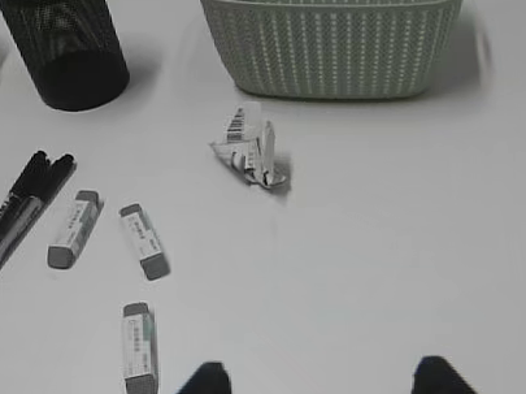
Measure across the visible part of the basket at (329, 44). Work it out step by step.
True size ≈ 17.0 cm
Edge pixels: (216, 44), (446, 44)
Apparent size = 446 - 216 = 230 px
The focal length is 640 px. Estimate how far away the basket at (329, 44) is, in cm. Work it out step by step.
Depth = focal length × true size / apparent size = 640 × 17.0 / 230 = 47.3 cm
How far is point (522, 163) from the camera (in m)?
0.459
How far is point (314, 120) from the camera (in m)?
0.496
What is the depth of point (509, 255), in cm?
40.9
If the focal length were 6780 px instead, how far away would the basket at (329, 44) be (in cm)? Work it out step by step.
Depth = focal length × true size / apparent size = 6780 × 17.0 / 230 = 501.1 cm
